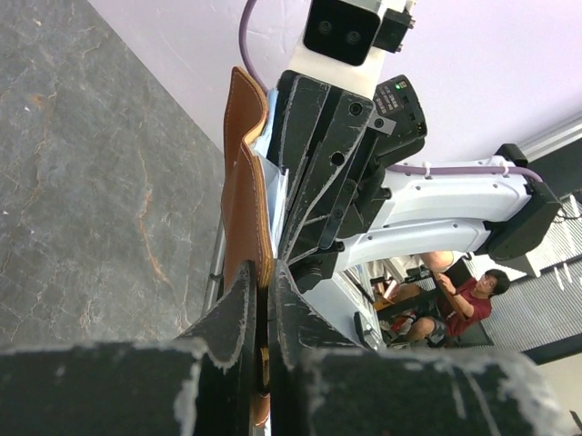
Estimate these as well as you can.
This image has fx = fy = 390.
The camera sees the point at (235, 44) at a depth of 0.629m.
By my estimate, the point at (320, 290) is 0.785m from the camera.
The camera sees the point at (404, 321) at a depth of 3.605m.
The point at (466, 44) appears at a camera distance of 0.641m.
In this photo, of the point at (318, 204) and the point at (172, 277), the one closer to the camera is the point at (318, 204).
Taking depth into account, the point at (466, 44) and the point at (320, 290) are 0.498m apart.
Between the point at (235, 44) and the point at (172, 277), the distance is 0.405m.
